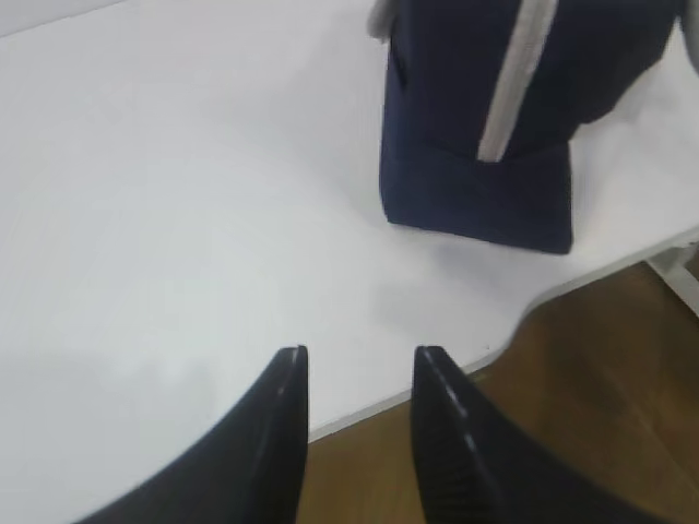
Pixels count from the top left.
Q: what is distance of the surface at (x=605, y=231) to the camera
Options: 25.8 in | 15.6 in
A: 15.6 in
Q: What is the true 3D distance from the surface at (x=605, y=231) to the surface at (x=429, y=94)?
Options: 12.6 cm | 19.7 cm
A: 19.7 cm
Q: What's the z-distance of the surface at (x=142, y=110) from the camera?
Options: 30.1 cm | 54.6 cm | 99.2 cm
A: 54.6 cm
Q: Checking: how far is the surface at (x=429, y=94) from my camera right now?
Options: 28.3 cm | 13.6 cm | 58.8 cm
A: 28.3 cm
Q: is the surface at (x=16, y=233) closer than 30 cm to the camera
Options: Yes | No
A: No
